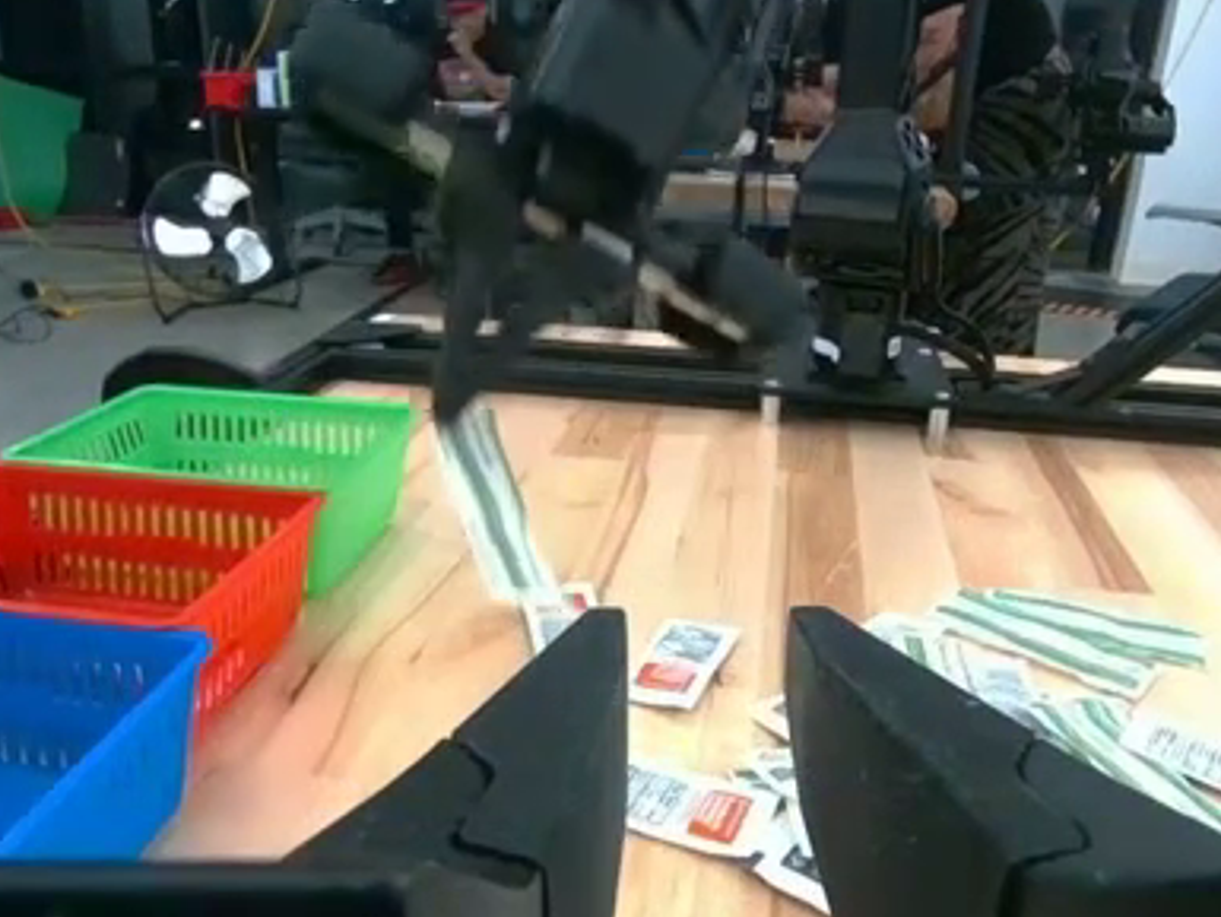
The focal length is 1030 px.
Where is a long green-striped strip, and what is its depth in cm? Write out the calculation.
Location: (997, 629)
Opposite edges: (937, 606), (1148, 686)
Size in pixels = sqrt((1148 - 937)^2 + (686 - 606)^2) = 226 px
Actual size: about 8.7 cm
Distance = focal length * actual size / size in pixels = 1030 * 8.7 / 226 = 39.7 cm
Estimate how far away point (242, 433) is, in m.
0.529
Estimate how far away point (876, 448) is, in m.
0.632
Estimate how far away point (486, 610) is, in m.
0.440
